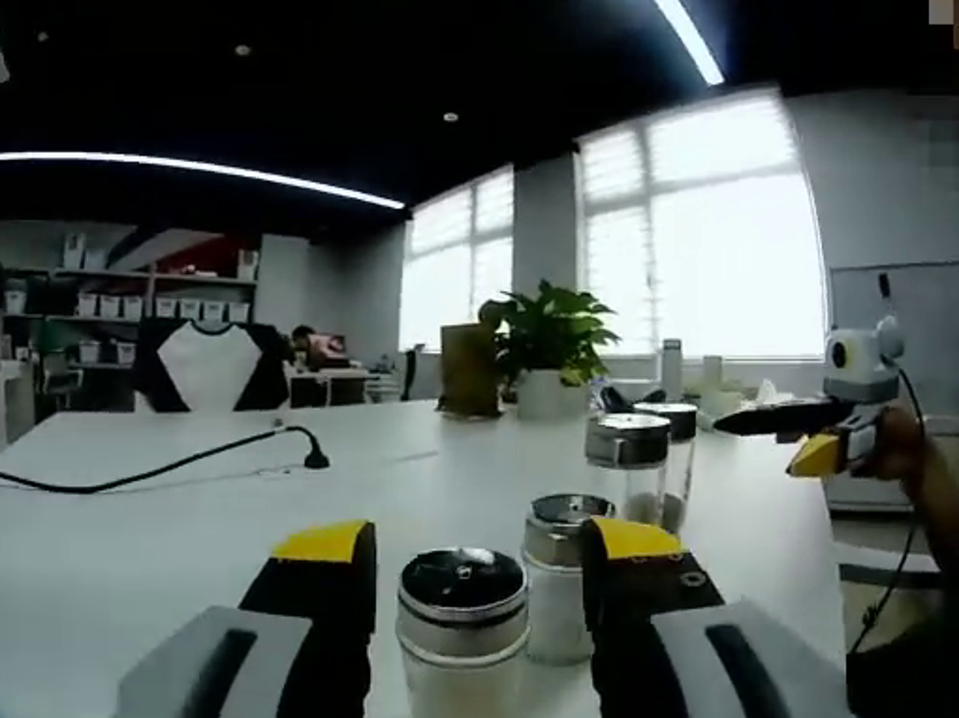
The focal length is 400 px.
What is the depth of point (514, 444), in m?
0.72
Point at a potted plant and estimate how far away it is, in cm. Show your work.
Location: (548, 335)
Opposite edges: (537, 292), (577, 402)
Apparent size = √((577 − 537)² + (402 − 292)²) = 117 px
Real size ≈ 30.8 cm
Distance = focal length × real size / apparent size = 400 × 30.8 / 117 = 105.3 cm
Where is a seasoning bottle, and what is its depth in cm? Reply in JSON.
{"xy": [627, 442], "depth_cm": 21.4}
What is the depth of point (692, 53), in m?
1.47
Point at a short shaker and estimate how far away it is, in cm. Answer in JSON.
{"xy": [463, 596], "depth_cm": 10.2}
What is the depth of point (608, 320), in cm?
263.8
